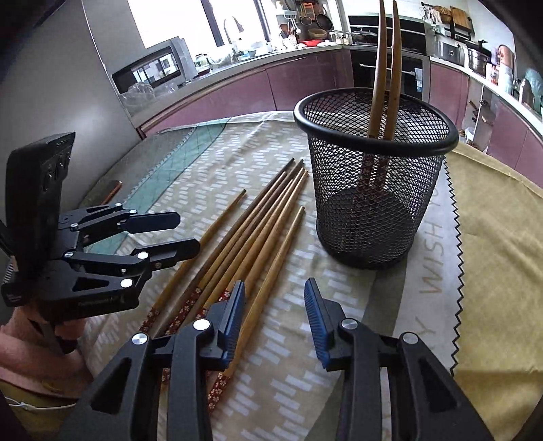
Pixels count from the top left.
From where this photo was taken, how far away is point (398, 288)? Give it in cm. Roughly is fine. 12
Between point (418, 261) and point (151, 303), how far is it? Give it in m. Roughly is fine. 0.22
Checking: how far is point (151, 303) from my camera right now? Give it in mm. 156
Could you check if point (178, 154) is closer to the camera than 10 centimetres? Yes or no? No.
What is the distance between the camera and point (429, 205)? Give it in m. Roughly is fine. 0.15
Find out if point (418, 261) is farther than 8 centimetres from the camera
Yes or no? Yes.
